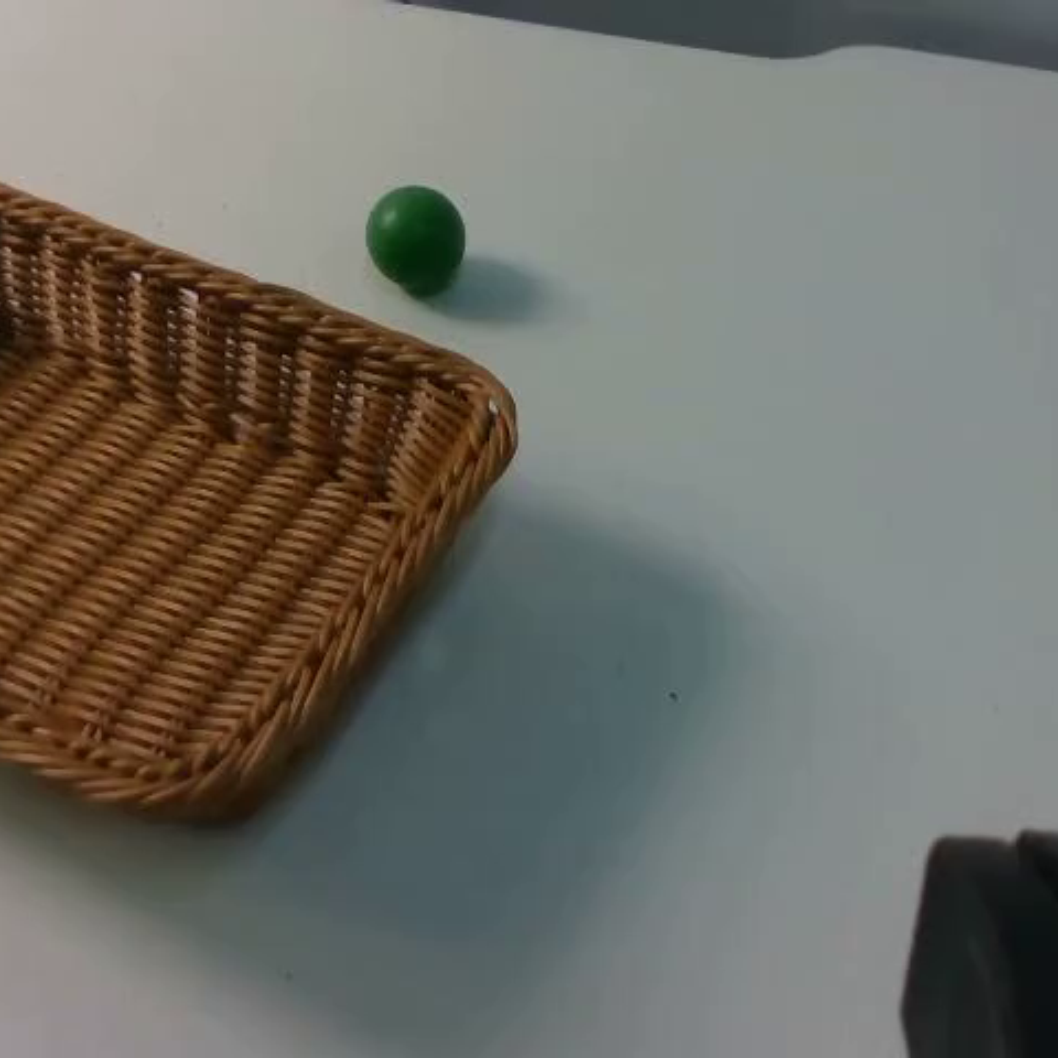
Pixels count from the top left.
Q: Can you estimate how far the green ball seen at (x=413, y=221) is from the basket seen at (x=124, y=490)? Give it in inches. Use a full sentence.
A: The 3D distance between the basket seen at (x=124, y=490) and the green ball seen at (x=413, y=221) comes to 6.6 in.
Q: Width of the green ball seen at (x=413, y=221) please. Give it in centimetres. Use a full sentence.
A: The green ball seen at (x=413, y=221) has a width of 4.2 cm.
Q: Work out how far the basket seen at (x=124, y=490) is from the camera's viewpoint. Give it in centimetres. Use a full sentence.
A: Looking through the camera, the basket seen at (x=124, y=490) is about 50.8 cm away.
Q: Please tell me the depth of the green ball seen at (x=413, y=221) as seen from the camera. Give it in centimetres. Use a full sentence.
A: From the viewpoint of this photo, the green ball seen at (x=413, y=221) is 56.8 cm away.
